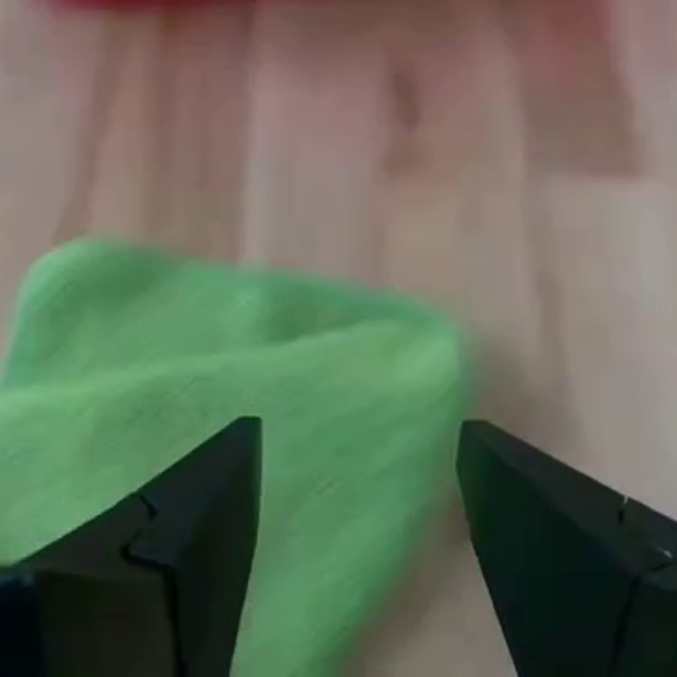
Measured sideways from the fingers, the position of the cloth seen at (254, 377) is 27 millimetres left.
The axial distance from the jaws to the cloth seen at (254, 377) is 54 millimetres.
